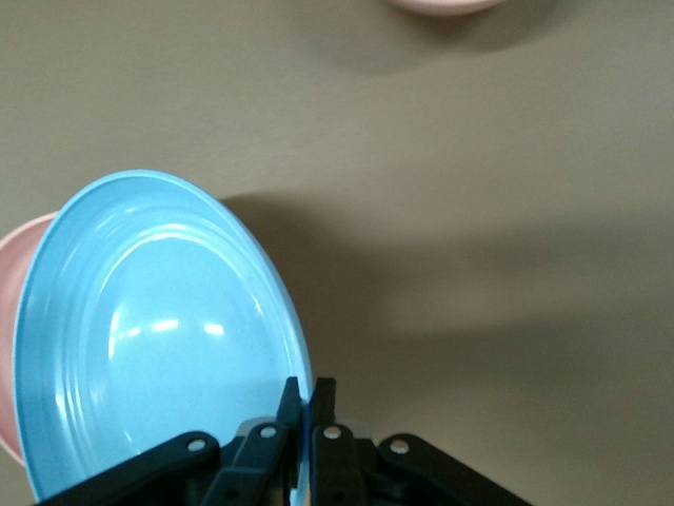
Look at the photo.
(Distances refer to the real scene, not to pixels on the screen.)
<question>Find the distance between the point at (x=412, y=49) and the point at (x=408, y=315). Answer in a sentence.</question>
<answer>As the crow flies, the point at (x=412, y=49) to the point at (x=408, y=315) is 165 millimeters.</answer>
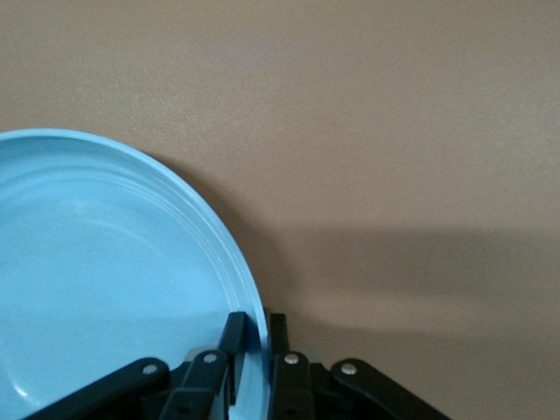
<question>Find the distance between the point at (x=485, y=24) and the point at (x=356, y=94). Answer in a sentence.</question>
<answer>As the crow flies, the point at (x=485, y=24) to the point at (x=356, y=94) is 64 millimeters.</answer>
